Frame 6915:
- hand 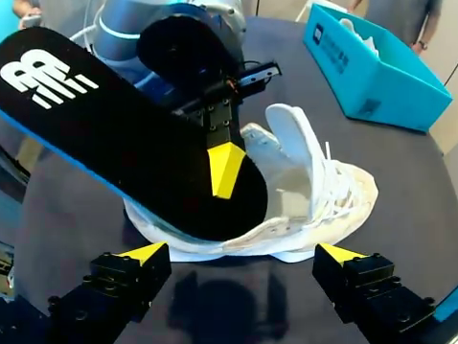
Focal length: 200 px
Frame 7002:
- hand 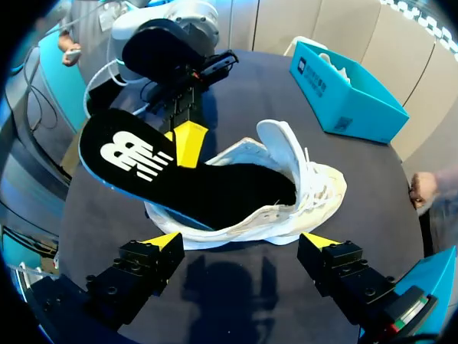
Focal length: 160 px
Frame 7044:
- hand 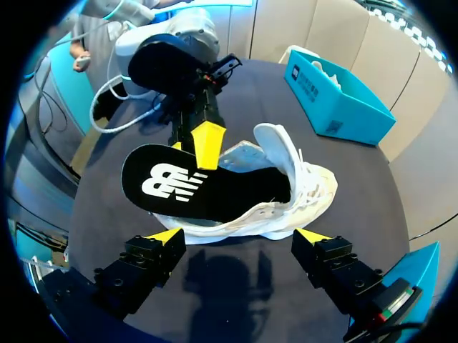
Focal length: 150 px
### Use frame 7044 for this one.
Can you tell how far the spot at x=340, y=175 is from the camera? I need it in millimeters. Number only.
296

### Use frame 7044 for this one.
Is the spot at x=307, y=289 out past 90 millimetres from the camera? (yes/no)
Yes

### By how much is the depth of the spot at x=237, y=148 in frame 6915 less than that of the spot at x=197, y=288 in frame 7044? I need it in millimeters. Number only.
28

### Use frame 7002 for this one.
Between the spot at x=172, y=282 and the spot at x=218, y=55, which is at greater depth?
spot at x=172, y=282

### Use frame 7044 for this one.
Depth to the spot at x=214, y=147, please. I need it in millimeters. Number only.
135

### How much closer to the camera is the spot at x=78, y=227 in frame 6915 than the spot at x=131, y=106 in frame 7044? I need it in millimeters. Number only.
150

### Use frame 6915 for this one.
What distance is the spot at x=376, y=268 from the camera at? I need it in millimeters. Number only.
61

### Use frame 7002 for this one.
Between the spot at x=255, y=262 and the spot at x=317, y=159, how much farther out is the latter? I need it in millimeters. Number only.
93

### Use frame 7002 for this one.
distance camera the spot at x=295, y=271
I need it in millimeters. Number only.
192

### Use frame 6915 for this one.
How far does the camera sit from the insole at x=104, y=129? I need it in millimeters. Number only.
86

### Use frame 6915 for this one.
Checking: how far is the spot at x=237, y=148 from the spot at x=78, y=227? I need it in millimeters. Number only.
259

